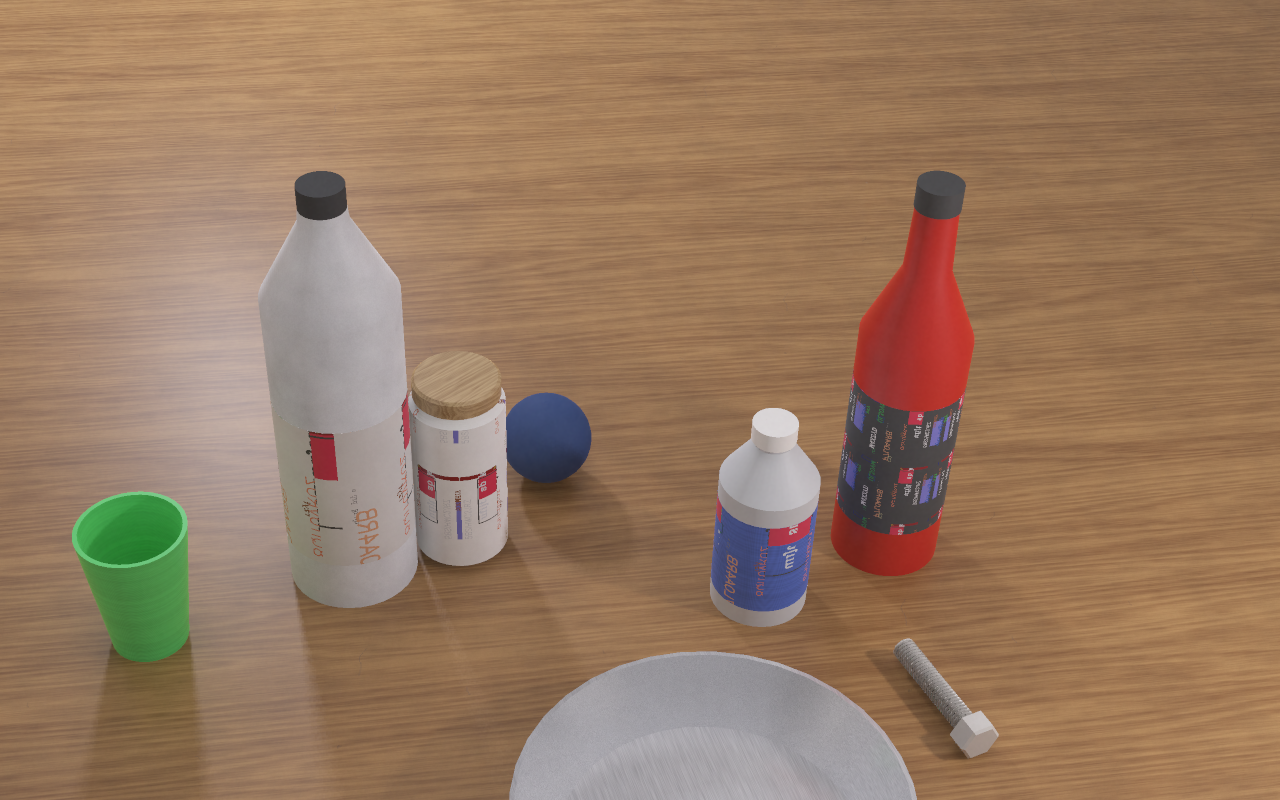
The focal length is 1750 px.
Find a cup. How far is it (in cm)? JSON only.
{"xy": [144, 589], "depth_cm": 110.6}
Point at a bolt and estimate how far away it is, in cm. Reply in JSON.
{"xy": [955, 711], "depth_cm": 112.3}
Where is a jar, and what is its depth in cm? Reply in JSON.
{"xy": [459, 457], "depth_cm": 116.6}
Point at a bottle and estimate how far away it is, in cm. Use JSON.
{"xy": [906, 397], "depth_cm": 114.4}
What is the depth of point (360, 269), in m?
1.059
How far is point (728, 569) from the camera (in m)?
1.180
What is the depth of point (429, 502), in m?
1.199
